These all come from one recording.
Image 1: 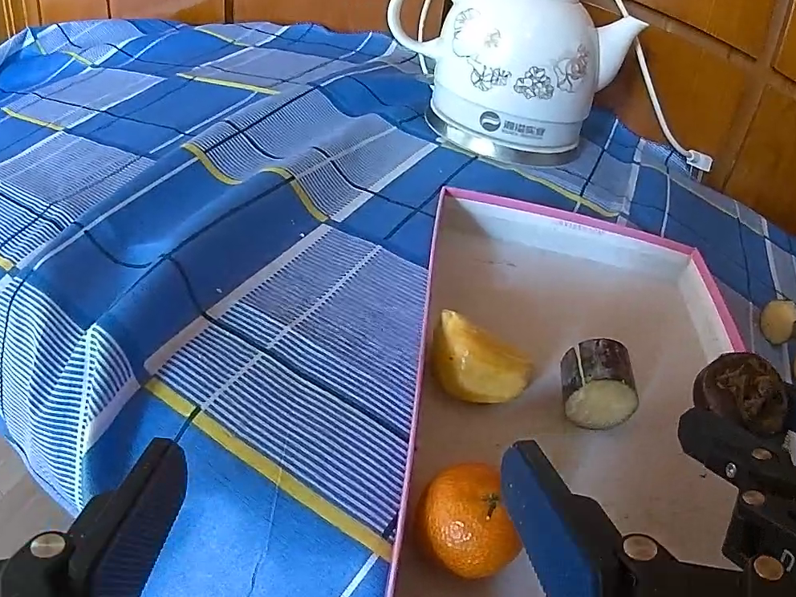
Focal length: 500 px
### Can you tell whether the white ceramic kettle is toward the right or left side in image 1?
right

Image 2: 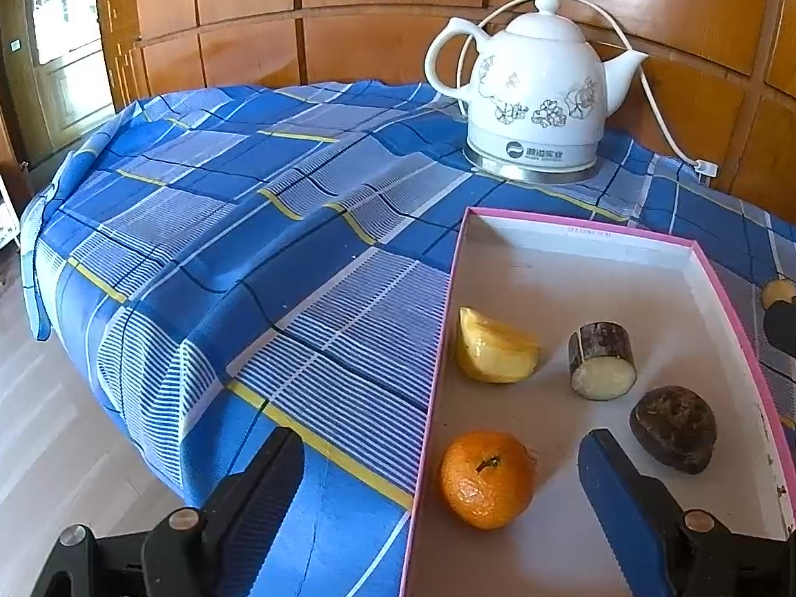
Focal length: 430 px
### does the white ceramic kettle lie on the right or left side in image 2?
right

